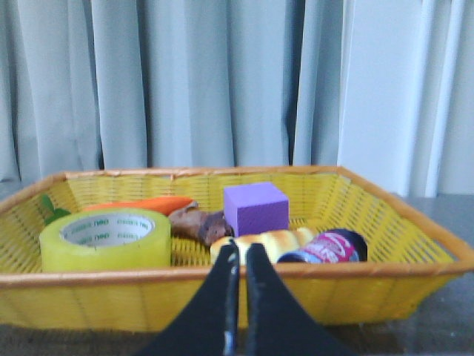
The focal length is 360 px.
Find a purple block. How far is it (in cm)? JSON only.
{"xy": [255, 207], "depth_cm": 38.3}
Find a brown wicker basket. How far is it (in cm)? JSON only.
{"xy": [415, 256], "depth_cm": 30.5}
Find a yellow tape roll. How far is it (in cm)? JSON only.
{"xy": [104, 239], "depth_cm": 37.3}
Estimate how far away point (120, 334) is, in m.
0.28
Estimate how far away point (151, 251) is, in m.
0.31
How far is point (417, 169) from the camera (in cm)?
64.5
